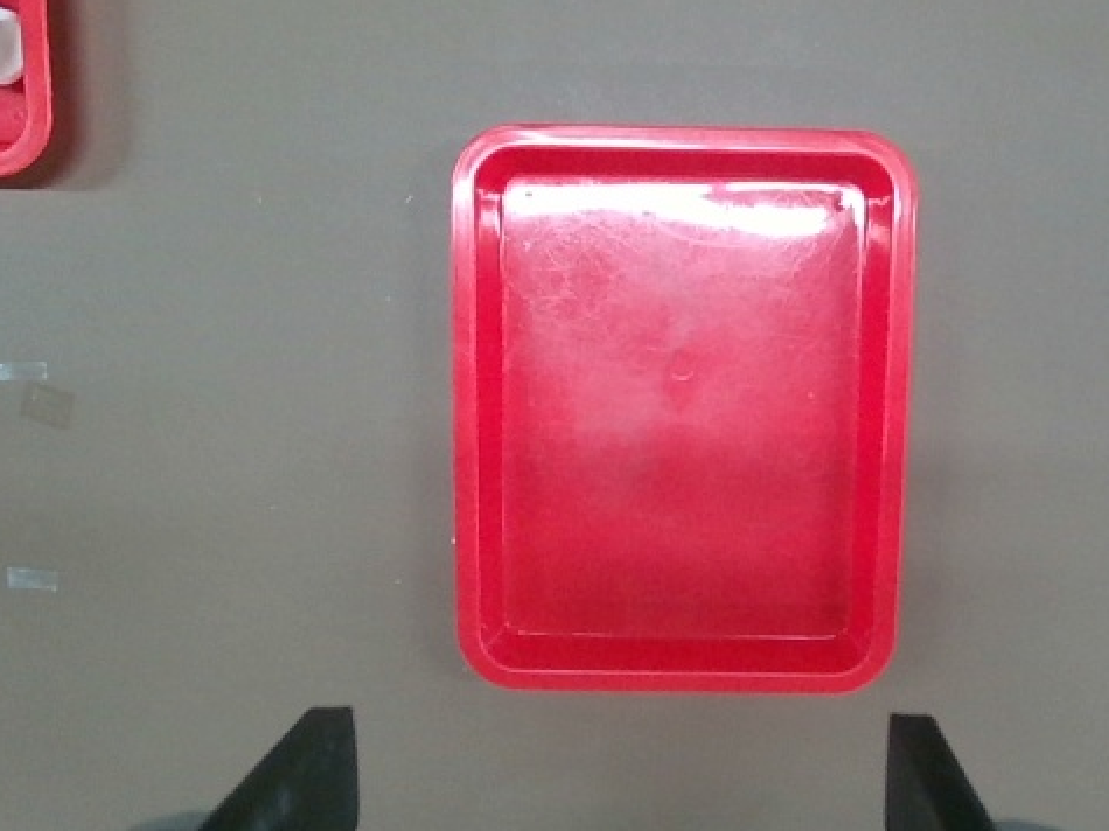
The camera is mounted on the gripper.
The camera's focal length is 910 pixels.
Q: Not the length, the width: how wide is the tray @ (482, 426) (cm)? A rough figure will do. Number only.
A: 27
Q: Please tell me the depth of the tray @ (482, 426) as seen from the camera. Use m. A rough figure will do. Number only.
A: 0.53
